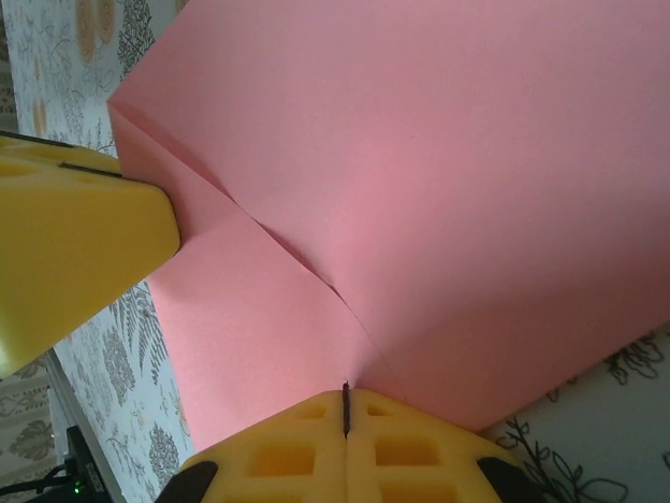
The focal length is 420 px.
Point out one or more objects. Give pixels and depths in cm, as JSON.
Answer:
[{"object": "paper", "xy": [446, 155], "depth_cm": 6.6}]

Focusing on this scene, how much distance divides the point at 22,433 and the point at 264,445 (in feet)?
2.49

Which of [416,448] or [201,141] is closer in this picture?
[416,448]

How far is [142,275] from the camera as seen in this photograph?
3.44 inches

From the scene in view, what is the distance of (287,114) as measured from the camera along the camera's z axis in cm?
8.6

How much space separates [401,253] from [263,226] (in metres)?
0.04

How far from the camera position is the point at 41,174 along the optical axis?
78 millimetres

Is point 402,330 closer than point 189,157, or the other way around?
point 402,330

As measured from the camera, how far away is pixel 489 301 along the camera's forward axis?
2.57 inches

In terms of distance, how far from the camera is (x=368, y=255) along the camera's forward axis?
8.0cm

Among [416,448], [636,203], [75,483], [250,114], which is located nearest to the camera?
[636,203]

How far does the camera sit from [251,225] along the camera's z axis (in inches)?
3.89

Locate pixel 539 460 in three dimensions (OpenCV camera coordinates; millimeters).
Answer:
(32, 33, 65)

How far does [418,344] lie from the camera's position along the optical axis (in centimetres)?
7.6

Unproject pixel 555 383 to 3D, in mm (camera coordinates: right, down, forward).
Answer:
(33, 20, 61)

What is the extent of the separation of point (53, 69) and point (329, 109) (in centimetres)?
32.7

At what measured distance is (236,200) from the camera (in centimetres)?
9.9
